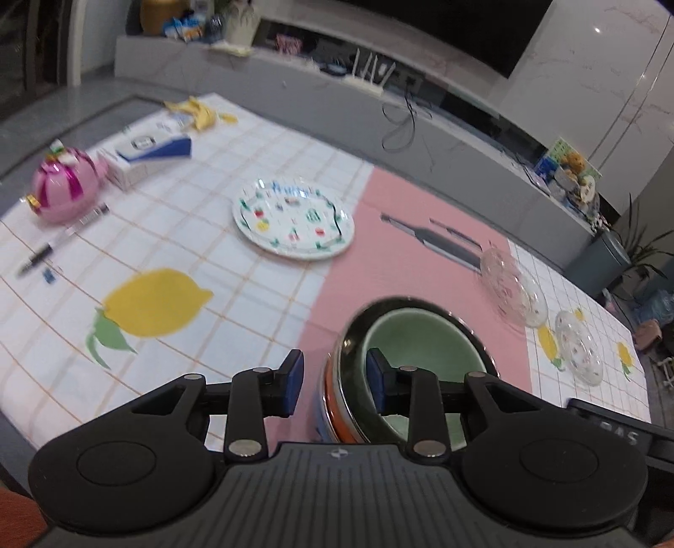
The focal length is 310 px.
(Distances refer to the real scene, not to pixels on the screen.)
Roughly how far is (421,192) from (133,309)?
18.47 inches

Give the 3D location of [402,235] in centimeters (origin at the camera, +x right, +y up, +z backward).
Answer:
(8.7, 6.1, -41.6)

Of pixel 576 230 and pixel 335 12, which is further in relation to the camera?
pixel 576 230

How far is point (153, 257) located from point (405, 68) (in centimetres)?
153.7

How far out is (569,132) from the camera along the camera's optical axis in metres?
1.21

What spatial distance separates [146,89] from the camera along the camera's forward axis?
132.2cm

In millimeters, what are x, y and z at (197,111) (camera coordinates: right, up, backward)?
(-231, 278, -426)

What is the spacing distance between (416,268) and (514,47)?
139.8cm

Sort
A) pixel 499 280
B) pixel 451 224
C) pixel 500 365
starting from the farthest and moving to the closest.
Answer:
1. pixel 451 224
2. pixel 499 280
3. pixel 500 365

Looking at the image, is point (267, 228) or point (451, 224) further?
point (451, 224)

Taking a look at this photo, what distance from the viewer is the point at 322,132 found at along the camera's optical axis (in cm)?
140.6

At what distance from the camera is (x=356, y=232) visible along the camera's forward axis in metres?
0.39

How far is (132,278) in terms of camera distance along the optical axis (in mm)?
245

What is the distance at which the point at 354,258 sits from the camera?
1.170ft

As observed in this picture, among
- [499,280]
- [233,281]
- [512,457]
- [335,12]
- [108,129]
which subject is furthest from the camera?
[335,12]

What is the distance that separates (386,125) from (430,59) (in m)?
0.46

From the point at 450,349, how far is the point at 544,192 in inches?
60.86

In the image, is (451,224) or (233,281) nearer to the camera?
(233,281)

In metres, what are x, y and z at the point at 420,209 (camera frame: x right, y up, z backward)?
(0.131, 0.114, -0.480)

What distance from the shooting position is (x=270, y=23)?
1255mm

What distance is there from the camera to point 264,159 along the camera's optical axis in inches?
16.78

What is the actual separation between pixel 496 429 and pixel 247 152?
1.519 feet

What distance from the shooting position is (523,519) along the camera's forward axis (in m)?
0.03
